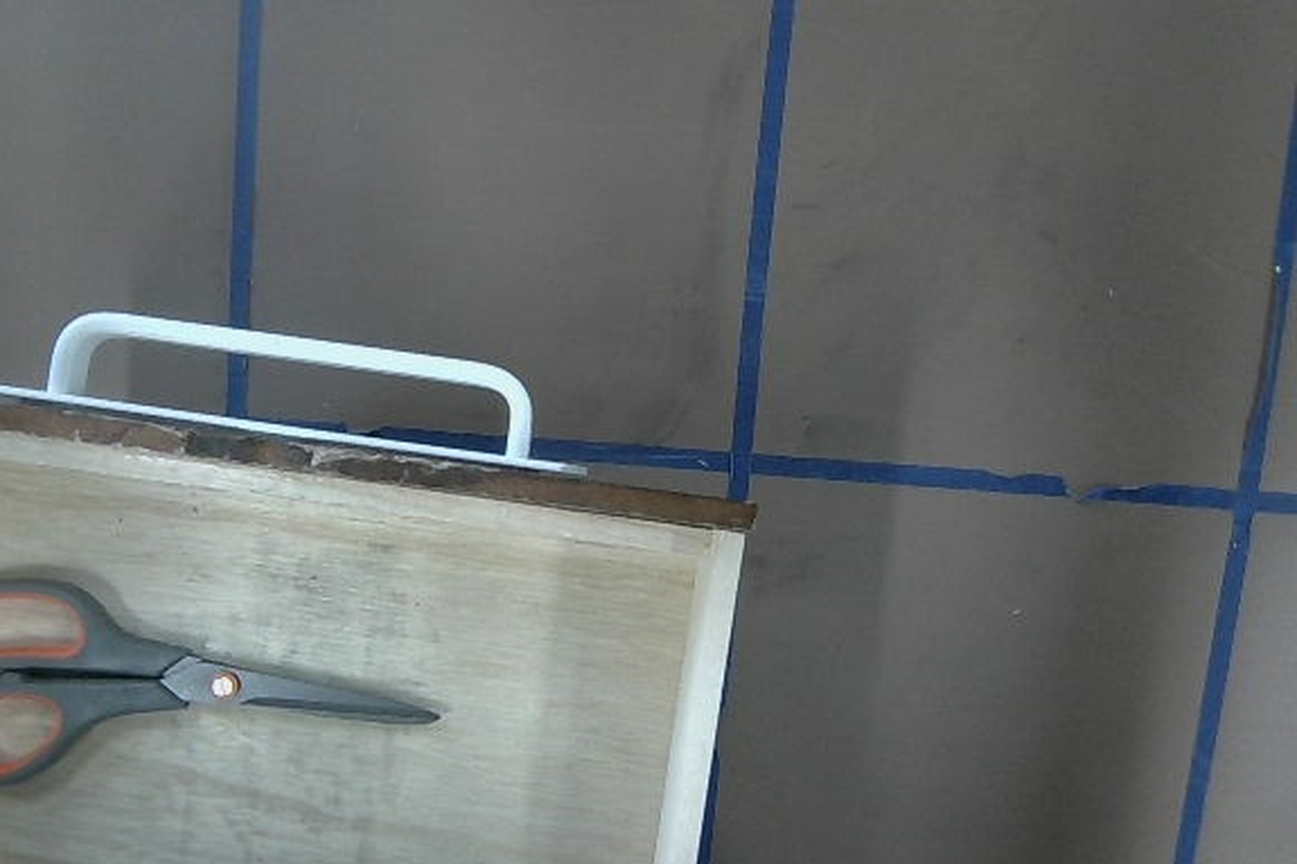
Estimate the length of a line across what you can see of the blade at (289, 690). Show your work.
True size ≈ 8.9 cm
Opposite edges: (163, 677), (405, 702)
Size in pixels = sqrt((405 - 163)^2 + (702 - 677)^2) = 243 px
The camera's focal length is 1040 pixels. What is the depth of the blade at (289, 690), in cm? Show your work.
Distance = focal length * true size / size in pixels = 1040 * 8.9 / 243 = 38.1 cm
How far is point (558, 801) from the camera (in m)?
0.39
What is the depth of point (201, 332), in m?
0.35
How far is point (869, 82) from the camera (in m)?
0.47
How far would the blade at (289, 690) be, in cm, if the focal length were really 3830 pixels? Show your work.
Distance = focal length * true size / size in pixels = 3830 * 8.9 / 243 = 140.3 cm
